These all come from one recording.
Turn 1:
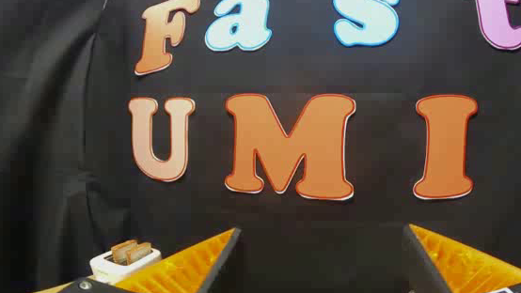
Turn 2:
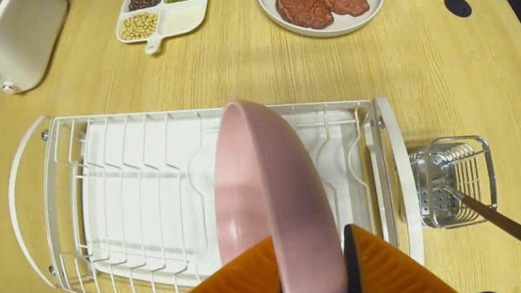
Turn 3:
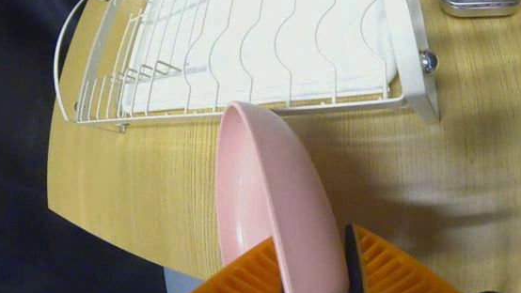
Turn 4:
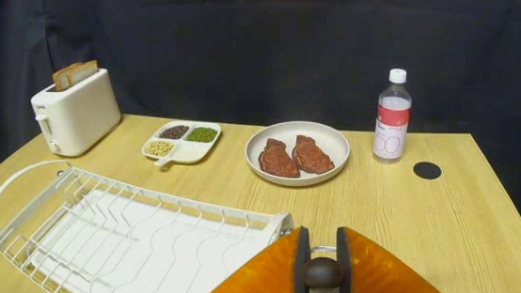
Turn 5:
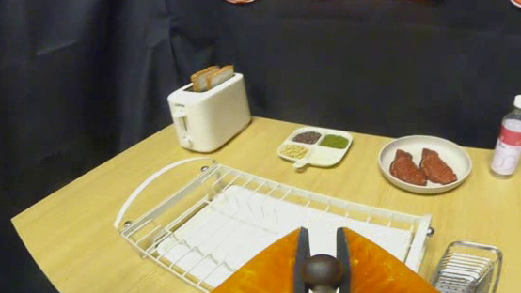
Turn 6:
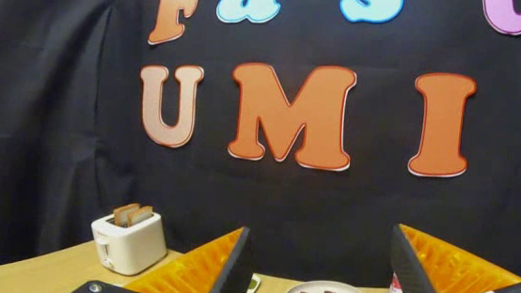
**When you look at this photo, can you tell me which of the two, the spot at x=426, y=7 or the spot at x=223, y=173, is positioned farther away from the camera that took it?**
Looks like the spot at x=223, y=173.

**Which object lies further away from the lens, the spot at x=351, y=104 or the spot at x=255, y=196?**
The spot at x=255, y=196 is further away.

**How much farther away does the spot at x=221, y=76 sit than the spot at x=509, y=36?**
About 13.9 inches.

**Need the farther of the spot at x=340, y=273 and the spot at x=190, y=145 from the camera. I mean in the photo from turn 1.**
The spot at x=190, y=145 is the more distant one.

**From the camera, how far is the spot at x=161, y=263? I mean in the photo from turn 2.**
It's 13.2 inches away.

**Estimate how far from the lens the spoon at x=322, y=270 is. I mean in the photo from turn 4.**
About 4.1 inches from the camera.

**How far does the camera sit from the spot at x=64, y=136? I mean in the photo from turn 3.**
It's roughly 22.0 inches from the lens.

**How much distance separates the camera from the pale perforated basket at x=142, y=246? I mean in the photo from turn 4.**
I'd say 15.5 inches.

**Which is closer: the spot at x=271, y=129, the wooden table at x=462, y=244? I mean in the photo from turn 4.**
The wooden table at x=462, y=244 is in front.

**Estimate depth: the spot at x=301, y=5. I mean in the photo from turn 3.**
10.7 inches or so.

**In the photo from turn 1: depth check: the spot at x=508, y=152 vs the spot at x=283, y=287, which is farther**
The spot at x=283, y=287, I'd say.

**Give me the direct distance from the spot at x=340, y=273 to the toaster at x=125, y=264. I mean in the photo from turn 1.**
21.6 inches or so.

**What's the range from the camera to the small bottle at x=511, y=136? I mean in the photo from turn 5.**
16.9 inches from the camera.

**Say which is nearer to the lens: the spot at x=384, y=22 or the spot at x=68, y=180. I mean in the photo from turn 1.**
The spot at x=384, y=22 is closer to the camera.

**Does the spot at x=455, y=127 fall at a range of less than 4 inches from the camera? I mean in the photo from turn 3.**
no

